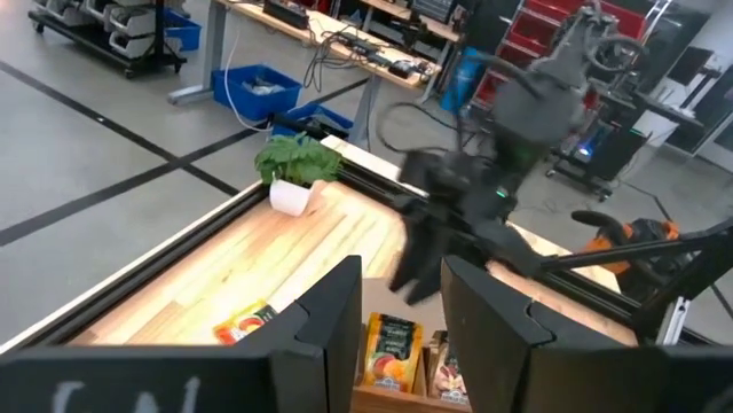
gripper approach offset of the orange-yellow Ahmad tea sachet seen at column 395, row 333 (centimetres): 26.0
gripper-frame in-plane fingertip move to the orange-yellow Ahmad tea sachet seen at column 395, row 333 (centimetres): 1.9 right, 22.6 down
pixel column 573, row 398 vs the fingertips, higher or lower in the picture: lower
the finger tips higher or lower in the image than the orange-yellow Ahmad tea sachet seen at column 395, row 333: higher
